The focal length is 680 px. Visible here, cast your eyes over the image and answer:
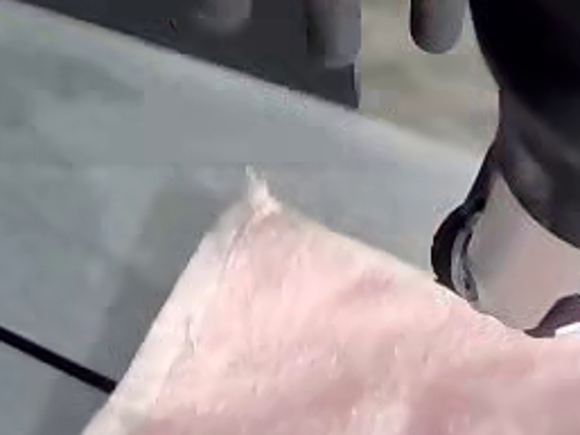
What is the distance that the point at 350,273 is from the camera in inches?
12.30

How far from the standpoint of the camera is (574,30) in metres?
0.060

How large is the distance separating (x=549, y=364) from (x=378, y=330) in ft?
0.241

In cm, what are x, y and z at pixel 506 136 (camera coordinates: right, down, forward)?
(2.8, -1.1, 8.5)

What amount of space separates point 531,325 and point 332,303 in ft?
0.604

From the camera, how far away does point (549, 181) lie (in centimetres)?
8.0

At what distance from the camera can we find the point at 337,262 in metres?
0.316

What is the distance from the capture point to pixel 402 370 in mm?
284

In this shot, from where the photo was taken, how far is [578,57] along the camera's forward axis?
0.063 meters

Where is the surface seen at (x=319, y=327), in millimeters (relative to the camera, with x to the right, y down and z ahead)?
(13, 47, 299)

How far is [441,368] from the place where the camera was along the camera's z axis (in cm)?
28.2

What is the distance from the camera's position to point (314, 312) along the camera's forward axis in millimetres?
303

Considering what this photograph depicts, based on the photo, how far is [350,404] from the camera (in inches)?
11.28

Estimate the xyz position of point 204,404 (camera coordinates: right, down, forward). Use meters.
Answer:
(-0.033, 0.076, 0.302)

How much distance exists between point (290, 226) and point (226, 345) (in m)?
0.061
